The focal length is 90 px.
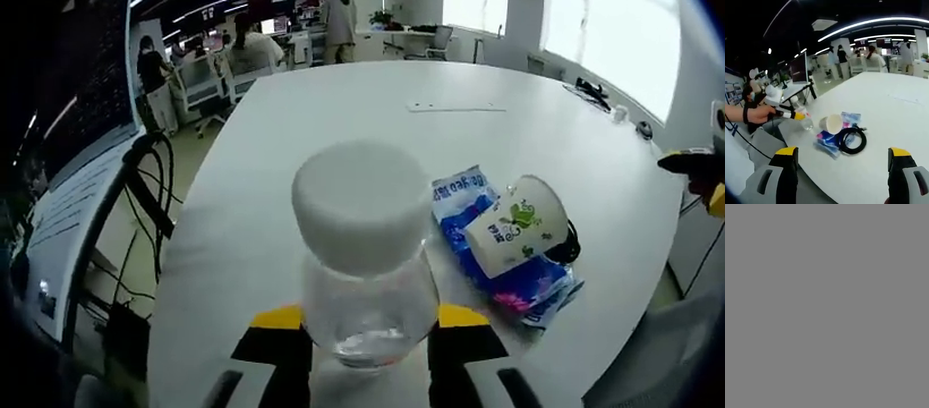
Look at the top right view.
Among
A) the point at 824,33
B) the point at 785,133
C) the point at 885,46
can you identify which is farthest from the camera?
the point at 824,33

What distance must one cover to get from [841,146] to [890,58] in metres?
3.34

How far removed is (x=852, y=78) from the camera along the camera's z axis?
955mm

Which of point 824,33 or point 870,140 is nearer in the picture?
point 870,140

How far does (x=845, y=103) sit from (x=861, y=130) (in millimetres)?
260

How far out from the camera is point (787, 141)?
392 millimetres

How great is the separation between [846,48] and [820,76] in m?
2.10

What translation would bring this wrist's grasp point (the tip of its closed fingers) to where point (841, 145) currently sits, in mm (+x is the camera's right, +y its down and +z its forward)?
(15, 86, 154)

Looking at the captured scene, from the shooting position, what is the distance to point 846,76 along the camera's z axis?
3485mm

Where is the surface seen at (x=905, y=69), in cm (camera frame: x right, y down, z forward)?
(228.8, -103.7, 178.2)

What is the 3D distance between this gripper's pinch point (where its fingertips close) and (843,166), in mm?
168

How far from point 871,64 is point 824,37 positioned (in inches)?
142.74

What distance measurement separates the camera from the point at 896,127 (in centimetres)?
26.3

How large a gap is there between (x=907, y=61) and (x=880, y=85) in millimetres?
2323

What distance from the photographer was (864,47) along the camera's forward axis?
2803 millimetres

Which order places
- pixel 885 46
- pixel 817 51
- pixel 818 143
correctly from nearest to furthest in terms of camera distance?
pixel 818 143, pixel 885 46, pixel 817 51

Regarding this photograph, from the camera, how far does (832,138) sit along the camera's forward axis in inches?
11.71

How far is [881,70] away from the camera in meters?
1.80

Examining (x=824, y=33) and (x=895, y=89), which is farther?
(x=824, y=33)

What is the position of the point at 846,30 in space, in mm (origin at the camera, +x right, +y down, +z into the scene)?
(880, -3931, 3669)

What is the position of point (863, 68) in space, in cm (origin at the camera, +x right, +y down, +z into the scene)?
(112.8, -108.9, 257.4)

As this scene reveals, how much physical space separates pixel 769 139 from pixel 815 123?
255 millimetres

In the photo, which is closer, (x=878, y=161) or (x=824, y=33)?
(x=878, y=161)

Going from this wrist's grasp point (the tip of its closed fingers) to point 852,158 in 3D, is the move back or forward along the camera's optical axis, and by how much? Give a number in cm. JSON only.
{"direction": "forward", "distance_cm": 11.3}

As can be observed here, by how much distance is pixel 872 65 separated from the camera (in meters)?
1.85

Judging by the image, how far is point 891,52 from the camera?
223.1 cm

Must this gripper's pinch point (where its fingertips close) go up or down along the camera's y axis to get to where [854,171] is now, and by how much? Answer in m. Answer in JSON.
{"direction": "down", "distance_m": 0.140}
